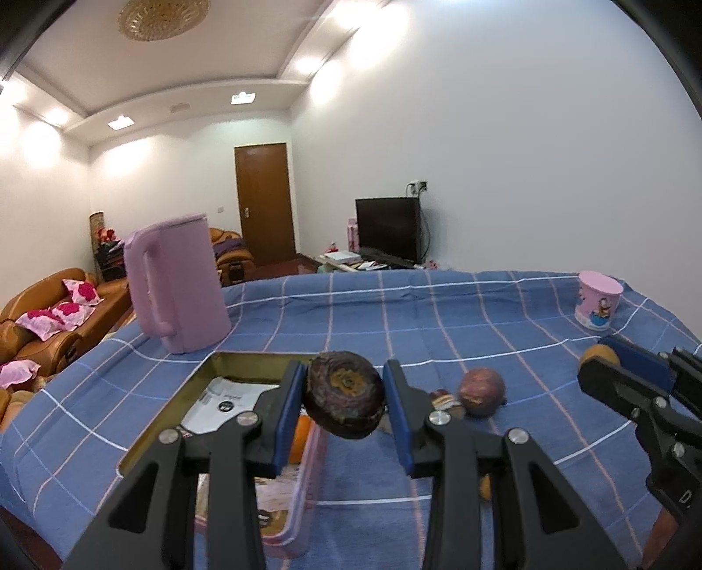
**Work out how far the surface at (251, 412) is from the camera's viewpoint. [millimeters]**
Roughly 78 mm from the viewpoint.

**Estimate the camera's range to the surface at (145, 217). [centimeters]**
The depth is 318.2 cm.

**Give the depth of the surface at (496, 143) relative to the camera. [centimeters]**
Roughly 103.6 cm.

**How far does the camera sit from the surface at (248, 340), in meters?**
About 0.411 m.

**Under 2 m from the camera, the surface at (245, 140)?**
no

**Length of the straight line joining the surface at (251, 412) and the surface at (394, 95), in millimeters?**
Roughly 2219 mm in a straight line.

